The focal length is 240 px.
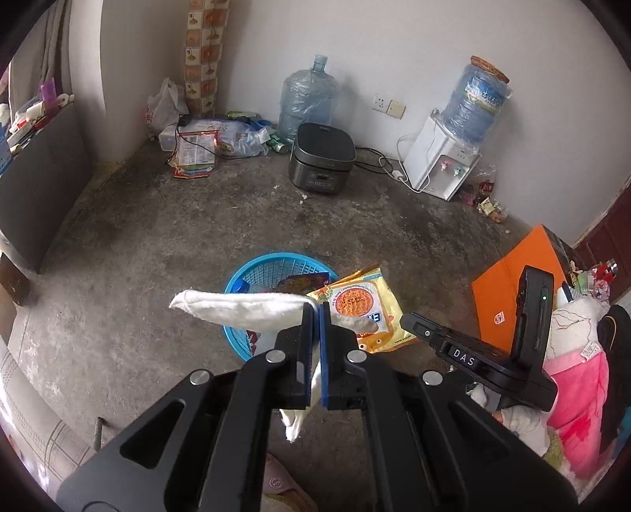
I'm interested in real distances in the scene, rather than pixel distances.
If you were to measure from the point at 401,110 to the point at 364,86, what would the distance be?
23.9cm

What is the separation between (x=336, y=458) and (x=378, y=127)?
147.3 centimetres

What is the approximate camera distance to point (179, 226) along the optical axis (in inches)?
28.69

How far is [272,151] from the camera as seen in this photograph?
1078 millimetres

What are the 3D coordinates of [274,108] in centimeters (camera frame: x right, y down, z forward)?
(-24.2, -79.9, 118.3)

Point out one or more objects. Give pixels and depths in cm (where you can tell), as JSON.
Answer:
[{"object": "wrapper", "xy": [355, 303]}, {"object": "concrete floor", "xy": [177, 220], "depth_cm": 74.1}, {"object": "white dispenser", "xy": [441, 161], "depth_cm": 104.5}, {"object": "dark rice cooker", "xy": [322, 157], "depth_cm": 80.5}, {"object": "blue basket", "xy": [236, 275], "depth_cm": 45.3}, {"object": "orange folder", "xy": [512, 275], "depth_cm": 65.6}]

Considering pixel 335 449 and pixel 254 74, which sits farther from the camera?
pixel 254 74

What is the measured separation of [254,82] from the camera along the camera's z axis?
105.1 cm

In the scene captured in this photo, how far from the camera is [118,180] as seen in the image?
772mm

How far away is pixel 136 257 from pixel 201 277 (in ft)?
0.823

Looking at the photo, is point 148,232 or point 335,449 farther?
point 148,232

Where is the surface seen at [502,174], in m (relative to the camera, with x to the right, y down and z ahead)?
(1.230, -0.508, 1.210)

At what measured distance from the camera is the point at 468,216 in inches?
48.39

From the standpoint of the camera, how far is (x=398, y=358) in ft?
2.098

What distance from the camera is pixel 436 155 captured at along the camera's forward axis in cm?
102.1

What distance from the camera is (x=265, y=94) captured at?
1.109m

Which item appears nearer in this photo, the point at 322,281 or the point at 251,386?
the point at 251,386

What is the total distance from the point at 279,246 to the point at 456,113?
1.017 m
